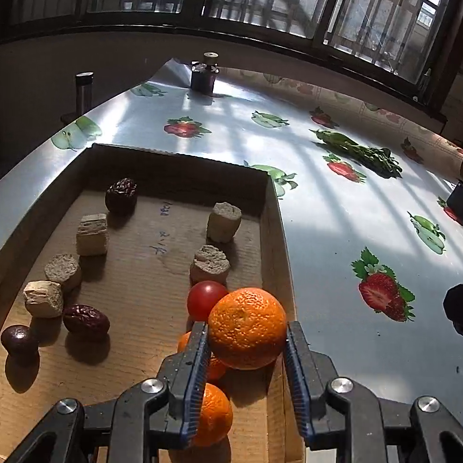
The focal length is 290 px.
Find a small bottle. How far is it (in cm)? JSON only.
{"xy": [204, 72], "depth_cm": 55.0}
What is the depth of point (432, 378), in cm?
20.2
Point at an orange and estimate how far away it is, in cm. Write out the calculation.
Position in the image: (247, 322)
Endpoints: (247, 287), (247, 369)
Span in pixels = 369 - 287 = 82 px
Actual span ≈ 3.4 cm
Distance from the camera = focal length * actual span / span in pixels = 290 * 3.4 / 82 = 12.0 cm
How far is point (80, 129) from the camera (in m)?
0.320
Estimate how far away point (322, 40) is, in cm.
107.3
